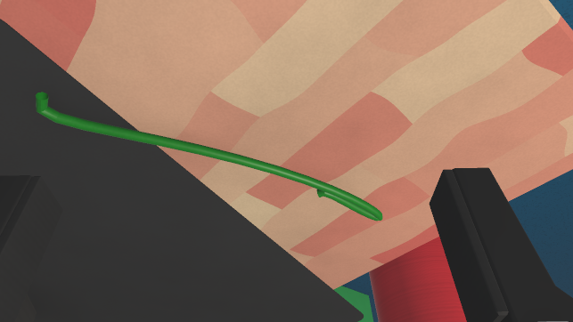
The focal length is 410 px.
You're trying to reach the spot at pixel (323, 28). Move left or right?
The spot at pixel (323, 28)? right.
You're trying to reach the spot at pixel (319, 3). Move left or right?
The spot at pixel (319, 3)? right.
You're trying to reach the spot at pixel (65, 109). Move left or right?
The spot at pixel (65, 109)? left.
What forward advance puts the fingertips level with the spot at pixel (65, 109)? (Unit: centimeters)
The spot at pixel (65, 109) is 3.7 cm ahead.
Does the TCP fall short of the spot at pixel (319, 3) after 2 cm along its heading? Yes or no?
yes
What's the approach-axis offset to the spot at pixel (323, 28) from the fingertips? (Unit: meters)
The spot at pixel (323, 28): 0.039 m.
